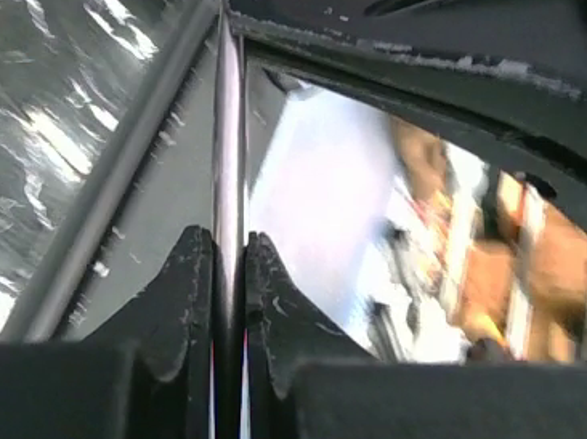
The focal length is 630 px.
Operator: Which is at a greater distance from the camera, the spot at pixel column 5, row 329 or the spot at pixel column 214, row 303?
Robot: the spot at pixel column 5, row 329
Operator: Which is at a greater distance from the camera, the spot at pixel column 453, row 114 or the spot at pixel column 15, row 55?
Robot: the spot at pixel column 15, row 55
Operator: Which is at a greater distance from the camera, the spot at pixel column 541, row 36 or the spot at pixel column 21, row 165?
Robot: the spot at pixel column 21, row 165
Operator: How far is the spot at pixel column 332, row 133 from the spot at pixel column 214, row 303? (in meters) Round it.
Robot: 0.53 meters
